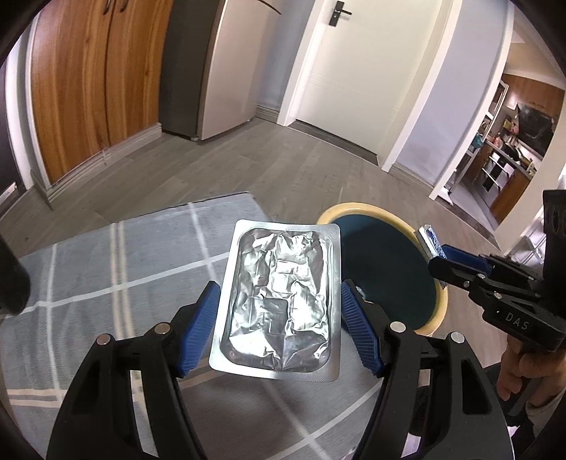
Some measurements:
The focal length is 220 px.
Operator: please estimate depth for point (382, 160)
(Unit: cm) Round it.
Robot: 130 cm.
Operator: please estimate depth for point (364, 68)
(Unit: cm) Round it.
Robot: 109 cm.
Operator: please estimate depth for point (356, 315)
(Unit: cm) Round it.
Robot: 9 cm.
